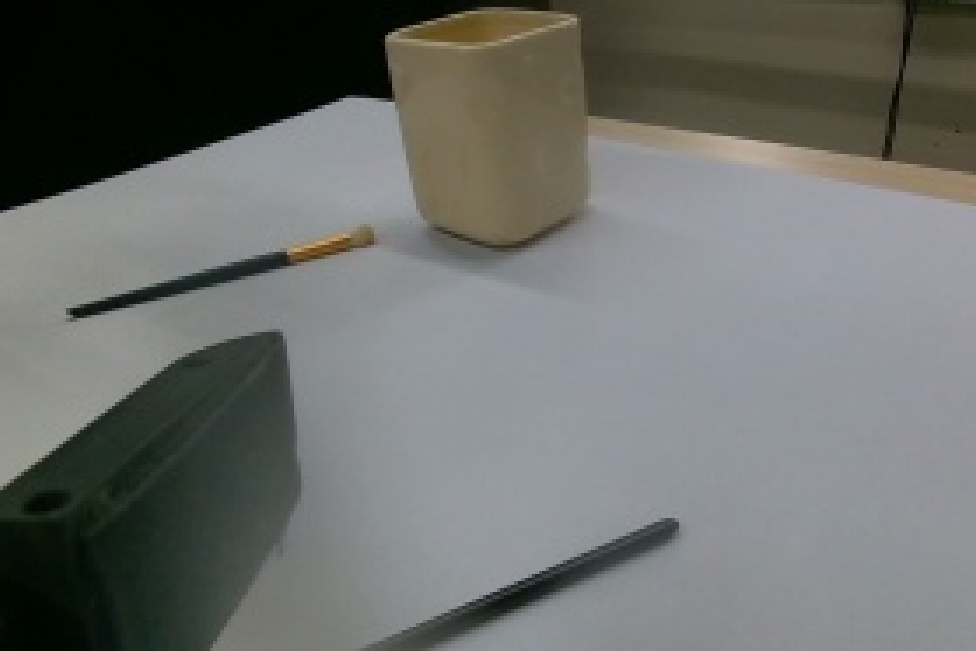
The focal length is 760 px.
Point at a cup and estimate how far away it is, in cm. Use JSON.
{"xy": [484, 64], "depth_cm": 35.6}
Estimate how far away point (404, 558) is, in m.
0.234
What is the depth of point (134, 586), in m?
0.061
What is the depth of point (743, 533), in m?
0.233
